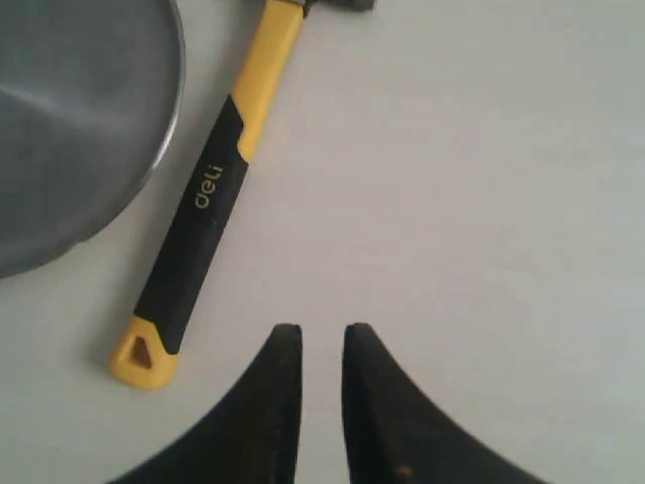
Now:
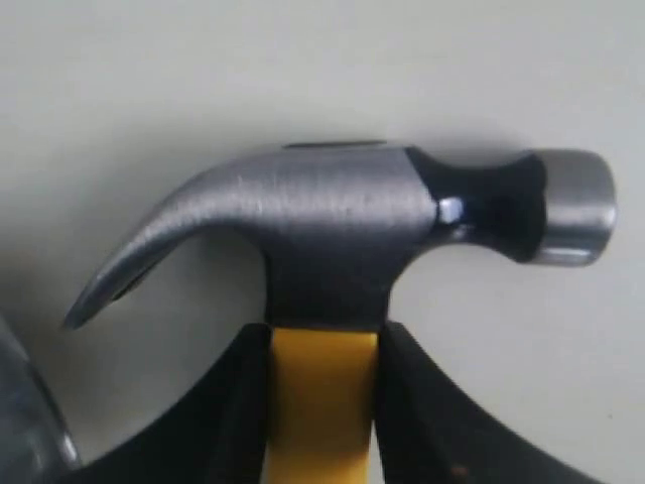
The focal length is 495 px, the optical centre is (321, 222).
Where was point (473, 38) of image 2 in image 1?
out of view
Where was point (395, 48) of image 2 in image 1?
out of view
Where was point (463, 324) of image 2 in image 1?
[346, 37]
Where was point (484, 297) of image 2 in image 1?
[355, 27]
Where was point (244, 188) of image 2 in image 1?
out of view
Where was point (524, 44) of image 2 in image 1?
out of view
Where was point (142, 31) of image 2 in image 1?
out of view
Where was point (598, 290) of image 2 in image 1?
[395, 28]
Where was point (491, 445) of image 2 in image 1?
on the gripper
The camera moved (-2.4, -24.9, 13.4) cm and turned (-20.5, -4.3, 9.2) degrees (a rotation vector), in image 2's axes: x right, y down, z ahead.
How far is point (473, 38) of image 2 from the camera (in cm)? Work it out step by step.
Match in image 1: out of view, so can't triangulate
Depth by eye ≈ 10.5 cm
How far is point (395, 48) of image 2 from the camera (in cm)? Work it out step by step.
Match in image 1: out of view, so can't triangulate
Depth by eye ≈ 10.7 cm
